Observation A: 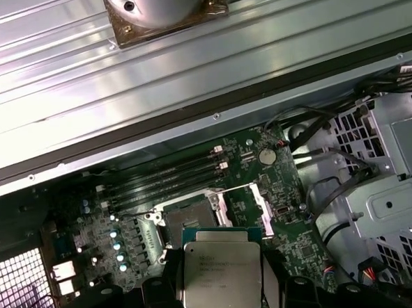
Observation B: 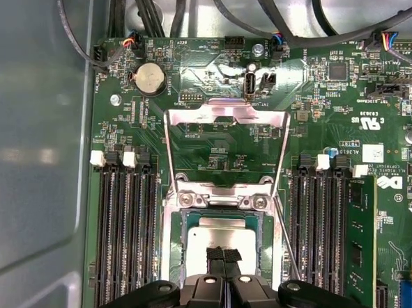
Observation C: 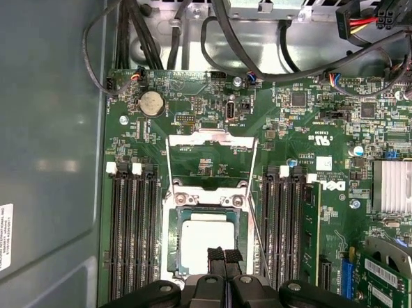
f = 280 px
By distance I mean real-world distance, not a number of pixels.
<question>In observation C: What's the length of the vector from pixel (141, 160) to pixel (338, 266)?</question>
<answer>About 0.186 m.</answer>
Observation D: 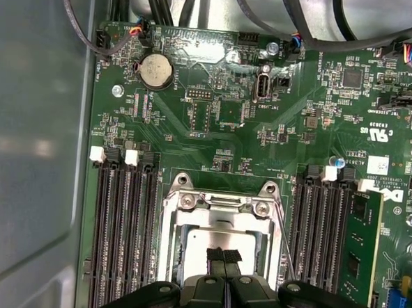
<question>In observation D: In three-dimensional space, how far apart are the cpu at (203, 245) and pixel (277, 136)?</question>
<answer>About 0.082 m.</answer>
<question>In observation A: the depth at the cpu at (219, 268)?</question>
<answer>About 0.148 m.</answer>
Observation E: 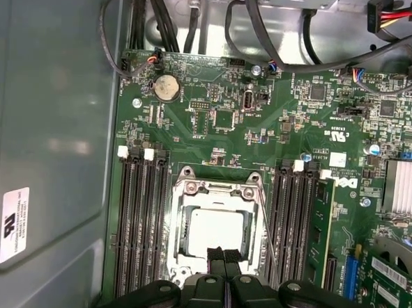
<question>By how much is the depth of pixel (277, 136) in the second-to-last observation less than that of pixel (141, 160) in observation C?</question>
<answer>0.058 m.</answer>
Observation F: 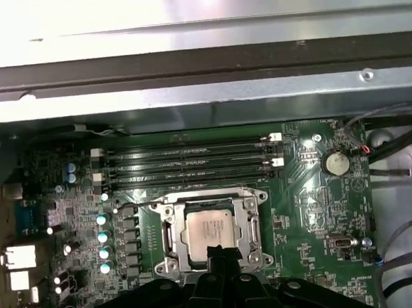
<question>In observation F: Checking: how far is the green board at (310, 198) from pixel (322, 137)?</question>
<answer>About 0.054 m.</answer>
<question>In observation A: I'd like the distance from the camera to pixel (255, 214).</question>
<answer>About 0.333 m.</answer>
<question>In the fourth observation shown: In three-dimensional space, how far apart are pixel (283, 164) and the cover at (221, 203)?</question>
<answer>About 0.046 m.</answer>
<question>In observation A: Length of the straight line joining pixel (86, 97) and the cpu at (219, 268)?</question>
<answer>About 0.318 m.</answer>
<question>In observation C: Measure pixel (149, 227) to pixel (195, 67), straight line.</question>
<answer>About 0.144 m.</answer>
